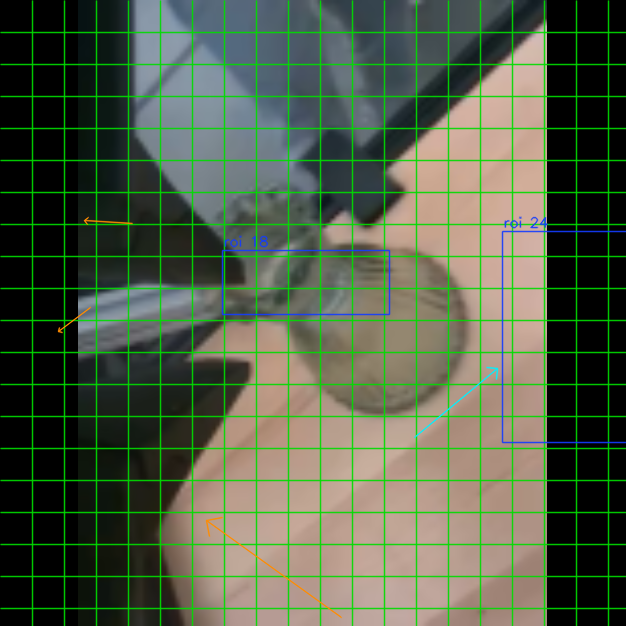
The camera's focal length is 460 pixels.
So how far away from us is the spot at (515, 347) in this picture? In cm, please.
The depth is 16.1 cm.
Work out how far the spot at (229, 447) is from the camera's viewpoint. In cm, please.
Close to 21.2 cm.
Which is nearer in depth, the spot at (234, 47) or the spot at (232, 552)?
Pretty sure it's the spot at (232, 552).
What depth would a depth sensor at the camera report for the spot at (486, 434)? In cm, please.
It's 15.9 cm away.
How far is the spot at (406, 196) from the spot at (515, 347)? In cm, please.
About 7.9 cm.
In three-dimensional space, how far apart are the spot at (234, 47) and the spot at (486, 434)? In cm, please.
~60.9 cm
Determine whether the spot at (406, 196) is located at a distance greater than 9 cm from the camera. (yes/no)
Yes
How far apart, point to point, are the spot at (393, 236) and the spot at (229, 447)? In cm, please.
Straight line: 11.9 cm.
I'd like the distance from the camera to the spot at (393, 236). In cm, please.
The camera is 19.7 cm from the spot at (393, 236).
